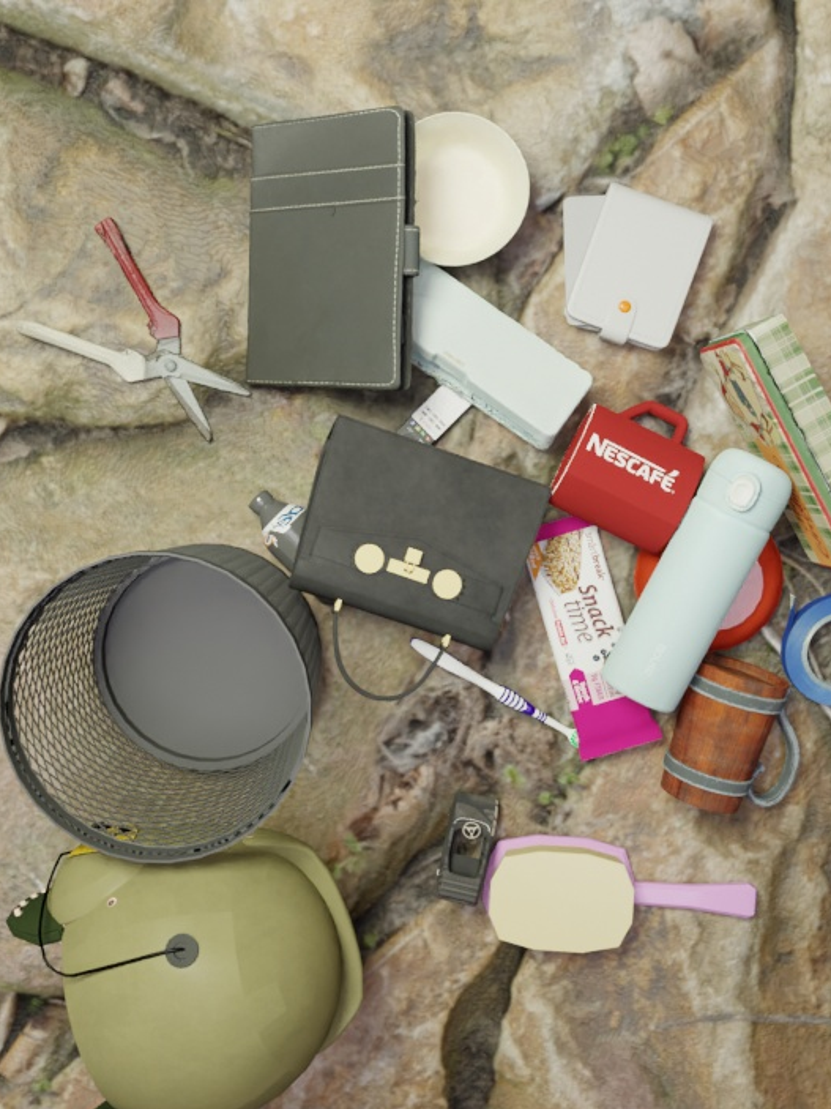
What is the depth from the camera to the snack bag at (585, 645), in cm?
118.7
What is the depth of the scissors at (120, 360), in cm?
118.4
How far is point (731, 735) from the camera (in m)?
1.135
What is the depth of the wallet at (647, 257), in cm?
114.9
